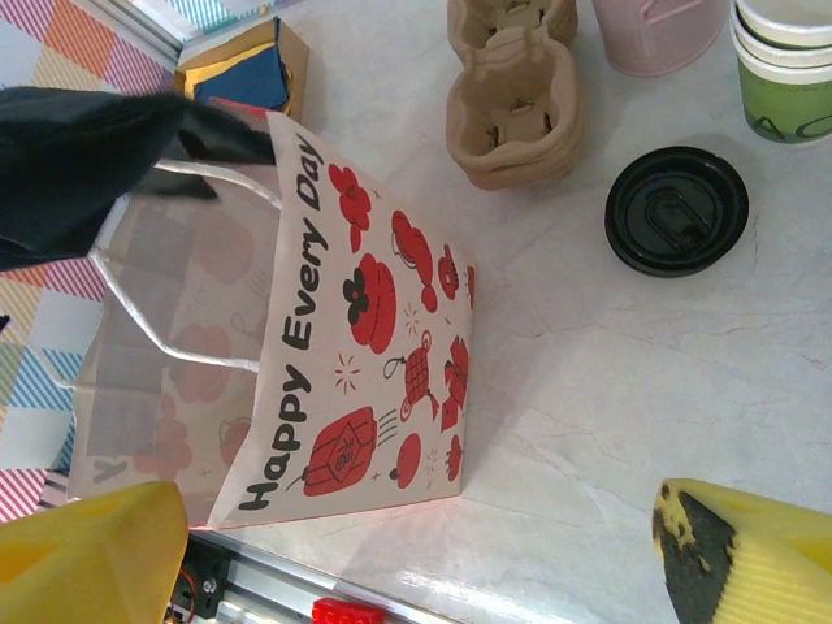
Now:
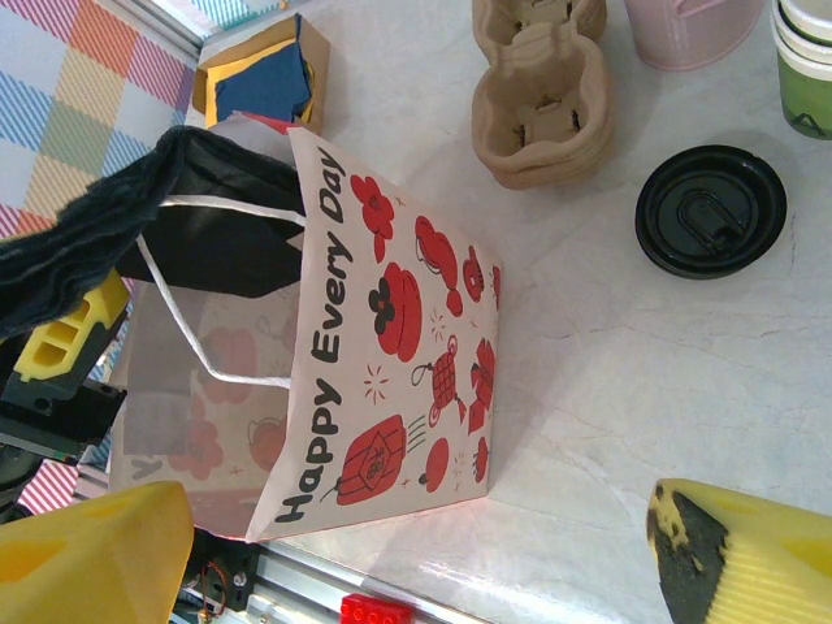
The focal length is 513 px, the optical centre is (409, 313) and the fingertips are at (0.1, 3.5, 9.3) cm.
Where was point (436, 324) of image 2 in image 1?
[410, 318]
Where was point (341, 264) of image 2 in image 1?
[316, 251]
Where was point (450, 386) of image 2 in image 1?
[423, 382]
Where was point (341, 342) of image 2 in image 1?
[313, 329]
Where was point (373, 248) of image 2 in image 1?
[349, 238]
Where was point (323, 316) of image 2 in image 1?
[295, 302]
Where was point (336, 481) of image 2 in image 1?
[302, 470]
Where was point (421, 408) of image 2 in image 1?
[393, 402]
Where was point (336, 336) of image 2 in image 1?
[308, 323]
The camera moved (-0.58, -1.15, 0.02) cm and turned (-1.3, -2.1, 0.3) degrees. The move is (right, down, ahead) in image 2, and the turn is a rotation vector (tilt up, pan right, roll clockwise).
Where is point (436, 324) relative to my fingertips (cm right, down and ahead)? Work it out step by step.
Same point in image 1: (410, 318)
Lens distortion: small
Without the rotation = (410, 318) rotated by (1.3, 2.1, -0.3) degrees = (429, 306)
Parallax in y = 306 − 324 = -18 px
Pixels from centre = 306 − 313 = -7 px
Depth = (focal length × move down − pixels from centre × move ahead) / parallax = (513 × (-1.15) − (-7) × 0.02) / (-18) = (-589.95 − (-0.14)) / (-18) = -589.81 / (-18) = 32.8 cm
Right of the camera = (x − centre x) × depth / focal length = (436 − 409) × 32.8 / 513 = 1.7 cm
Down from the camera = (y − centre y) × depth / focal length = (324 − 313) × 32.8 / 513 = 0.7 cm
From the fingertips = (right, down, depth) − fingertips = (1.7, 0.7, 32.8) − (0.1, 3.5, 9.3) = (1.6, -2.8, 23.5) cm
Between the fingers? no
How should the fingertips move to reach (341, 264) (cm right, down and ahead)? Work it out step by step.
Same point in image 1: (316, 251)
Lens distortion: small
Without the rotation = (316, 251) rotated by (1.3, 2.1, -0.3) degrees = (335, 240)
Parallax in y = 240 − 264 = -24 px
Pixels from centre = 240 − 313 = -73 px
Depth = (focal length × move down − pixels from centre × move ahead) / parallax = (513 × (-1.15) − (-73) × 0.02) / (-24) = (-589.95 − (-1.46)) / (-24) = -588.49 / (-24) = 24.5 cm
Right of the camera = (x − centre x) × depth / focal length = (341 − 409) × 24.5 / 513 = -3.2 cm
Down from the camera = (y − centre y) × depth / focal length = (264 − 313) × 24.5 / 513 = -2.3 cm
From the fingertips = (right, down, depth) − fingertips = (-3.2, -2.3, 24.5) − (0.1, 3.5, 9.3) = (-3.3, -5.8, 15.2) cm
Between the fingers? no
